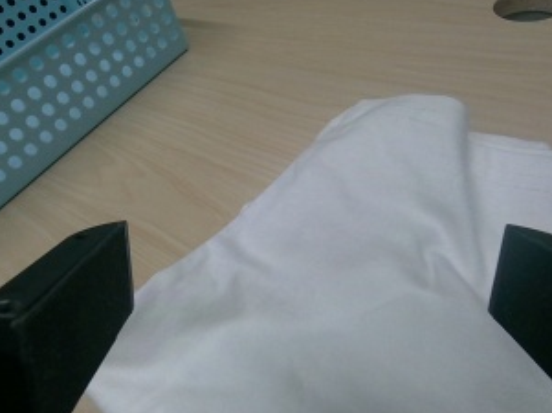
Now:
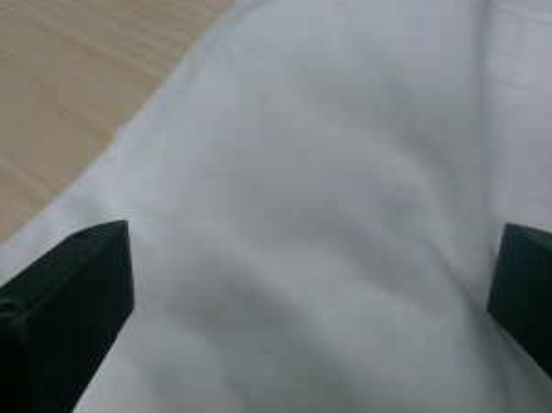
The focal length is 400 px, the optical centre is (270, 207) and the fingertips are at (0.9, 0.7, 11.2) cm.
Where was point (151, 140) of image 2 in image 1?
[272, 207]
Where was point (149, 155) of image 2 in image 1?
[270, 214]
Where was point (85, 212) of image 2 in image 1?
[228, 246]
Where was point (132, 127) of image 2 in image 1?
[259, 201]
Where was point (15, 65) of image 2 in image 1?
[163, 173]
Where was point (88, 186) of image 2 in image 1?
[230, 233]
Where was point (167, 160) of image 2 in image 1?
[283, 217]
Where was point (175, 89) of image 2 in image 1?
[287, 179]
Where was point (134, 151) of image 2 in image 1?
[260, 213]
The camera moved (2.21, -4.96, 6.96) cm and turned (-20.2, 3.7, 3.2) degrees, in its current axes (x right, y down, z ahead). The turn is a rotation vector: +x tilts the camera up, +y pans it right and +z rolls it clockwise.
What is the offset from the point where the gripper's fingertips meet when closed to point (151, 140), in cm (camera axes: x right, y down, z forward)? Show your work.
Match in image 1: (272, 207)
Lens distortion: small
Corrected for the turn = (272, 207) rotated by (20.2, -3.7, -3.2) degrees = (241, 60)
Disparity in x = 241 - 151 = 90 px
Pixels from centre = 241 - 270 = -29 px
Depth = (focal length · move right - pixels from centre · move ahead) / disparity = (400 · 2.21 - (-29) · 6.96) / 90 = (884 - (-201.84)) / 90 = 1085.84 / 90 = 12.1 cm
Right of the camera = (x - centre x) · depth / focal length = (151 - 270) · 12.1 / 400 = -3.6 cm
Down from the camera = (y - centre y) · depth / focal length = (140 - 207) · 12.1 / 400 = -2.0 cm
From the fingertips = (right, down, depth) - fingertips = (-3.6, -2.0, 12.1) - (0.9, 0.7, 11.2) = (-4.5, -2.7, 0.9) cm
Between the fingers? no
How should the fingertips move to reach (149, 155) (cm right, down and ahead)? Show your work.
Match in image 1: (270, 214)
Lens distortion: small
Corrected for the turn = (270, 214) rotated by (20.2, -3.7, -3.2) degrees = (239, 68)
Disparity in x = 239 - 149 = 90 px
Pixels from centre = 239 - 270 = -31 px
Depth = (focal length · move right - pixels from centre · move ahead) / disparity = (400 · 2.21 - (-31) · 6.96) / 90 = (884 - (-215.76)) / 90 = 1099.76 / 90 = 12.2 cm
Right of the camera = (x - centre x) · depth / focal length = (149 - 270) · 12.2 / 400 = -3.7 cm
Down from the camera = (y - centre y) · depth / focal length = (155 - 207) · 12.2 / 400 = -1.6 cm
From the fingertips = (right, down, depth) - fingertips = (-3.7, -1.6, 12.2) - (0.9, 0.7, 11.2) = (-4.6, -2.3, 1.0) cm
Between the fingers? no
